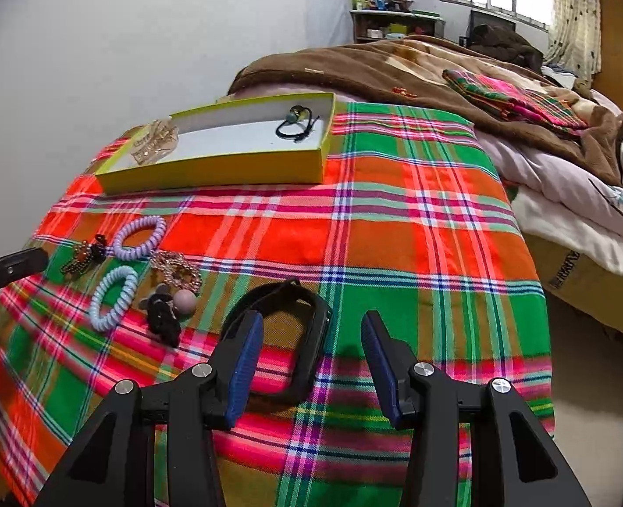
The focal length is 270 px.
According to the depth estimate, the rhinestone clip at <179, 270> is 0.168 metres from the camera.
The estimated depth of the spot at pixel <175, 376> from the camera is 0.127 metres.
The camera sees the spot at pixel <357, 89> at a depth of 0.423 metres.
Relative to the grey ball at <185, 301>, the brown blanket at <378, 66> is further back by 0.371 metres.
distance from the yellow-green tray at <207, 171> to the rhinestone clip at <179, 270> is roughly 0.100 metres
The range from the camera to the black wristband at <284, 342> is 0.139 metres.
